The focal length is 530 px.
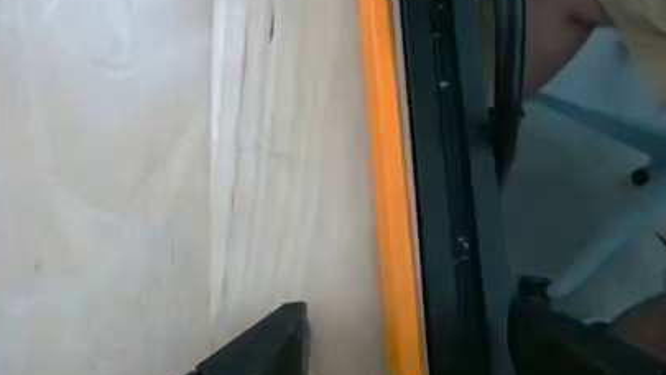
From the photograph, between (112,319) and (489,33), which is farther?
(489,33)

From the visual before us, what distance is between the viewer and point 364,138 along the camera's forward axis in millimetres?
117

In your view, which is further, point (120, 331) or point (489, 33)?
point (489, 33)

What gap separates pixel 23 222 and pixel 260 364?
0.06m

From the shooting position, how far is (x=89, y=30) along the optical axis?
4.61 inches

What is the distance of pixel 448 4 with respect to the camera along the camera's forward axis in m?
0.13

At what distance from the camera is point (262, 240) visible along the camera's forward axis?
0.357ft

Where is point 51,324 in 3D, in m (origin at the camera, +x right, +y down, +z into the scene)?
(-0.053, 0.026, 0.101)

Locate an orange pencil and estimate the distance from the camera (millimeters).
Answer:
(385,170), 110 millimeters

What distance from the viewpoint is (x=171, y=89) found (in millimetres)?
115

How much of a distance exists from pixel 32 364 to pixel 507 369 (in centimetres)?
9.2

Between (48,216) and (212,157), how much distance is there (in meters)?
0.03

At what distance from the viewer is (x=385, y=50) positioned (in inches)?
4.65

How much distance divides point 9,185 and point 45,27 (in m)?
0.04

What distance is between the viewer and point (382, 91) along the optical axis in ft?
0.38

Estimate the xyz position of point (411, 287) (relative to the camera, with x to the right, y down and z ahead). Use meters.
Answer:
(0.016, 0.020, 0.106)

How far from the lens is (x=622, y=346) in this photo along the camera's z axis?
0.257ft
